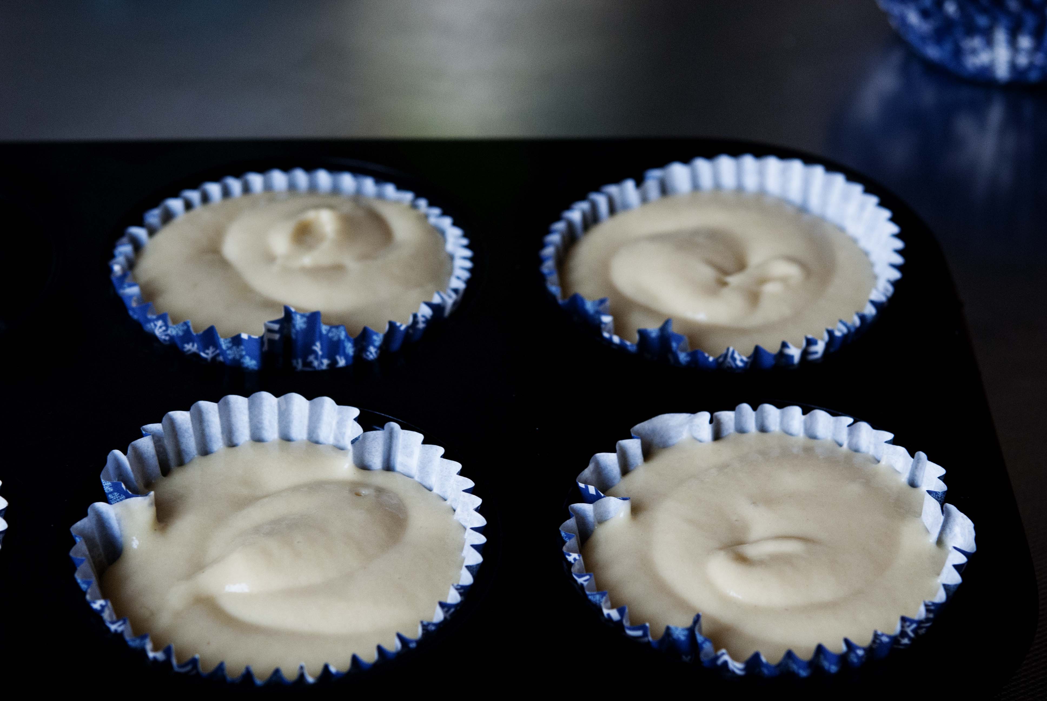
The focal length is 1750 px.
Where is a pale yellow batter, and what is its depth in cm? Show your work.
Pixel: (768, 546)
Edges: (589, 540), (947, 552)
Size in pixels = sqrt((947 - 589)**2 + (552 - 540)**2) = 358 px
Physical size ~ 6.0 cm
Distance from the camera = focal length * physical size / size in pixels = 1750 * 6.0 / 358 = 29.3 cm
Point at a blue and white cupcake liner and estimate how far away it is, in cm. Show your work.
Pixel: (267, 426)
Edges: (72, 527), (471, 483)
Size in pixels = sqrt((471 - 72)**2 + (527 - 483)**2) = 401 px
Physical size ~ 7.0 cm
Distance from the camera = focal length * physical size / size in pixels = 1750 * 7.0 / 401 = 30.5 cm
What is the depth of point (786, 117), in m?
0.451
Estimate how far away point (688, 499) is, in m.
0.300
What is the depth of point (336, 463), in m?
0.307
